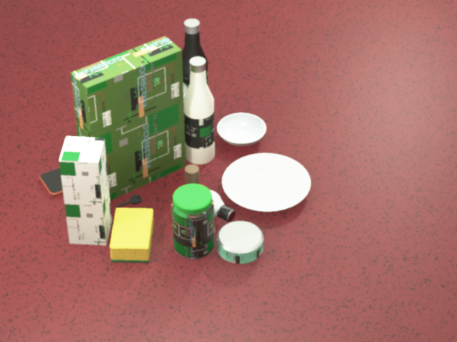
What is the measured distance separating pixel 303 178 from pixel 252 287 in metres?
0.298

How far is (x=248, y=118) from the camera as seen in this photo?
93.80 inches

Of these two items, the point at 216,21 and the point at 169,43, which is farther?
the point at 216,21

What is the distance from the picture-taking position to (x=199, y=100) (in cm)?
220.1

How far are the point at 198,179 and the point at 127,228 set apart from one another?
177 mm

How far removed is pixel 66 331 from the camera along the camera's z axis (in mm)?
1961

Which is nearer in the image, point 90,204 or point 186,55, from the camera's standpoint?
point 90,204

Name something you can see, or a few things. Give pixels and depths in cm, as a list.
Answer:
- box (134,112): 212.3 cm
- bowl (241,129): 237.7 cm

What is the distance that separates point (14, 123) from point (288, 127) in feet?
1.876

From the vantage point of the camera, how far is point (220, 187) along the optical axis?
2.245m

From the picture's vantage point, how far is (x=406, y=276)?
2.059 meters

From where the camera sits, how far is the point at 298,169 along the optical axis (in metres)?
2.261

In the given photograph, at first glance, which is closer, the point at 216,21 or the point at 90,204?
the point at 90,204

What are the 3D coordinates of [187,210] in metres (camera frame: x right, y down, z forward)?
(-0.072, 0.070, 2.013)

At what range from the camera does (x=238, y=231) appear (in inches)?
82.58

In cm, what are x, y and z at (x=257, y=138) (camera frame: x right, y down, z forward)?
(5.9, -6.6, 232.0)

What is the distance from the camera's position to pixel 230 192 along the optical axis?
220.9 cm

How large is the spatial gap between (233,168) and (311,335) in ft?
1.450
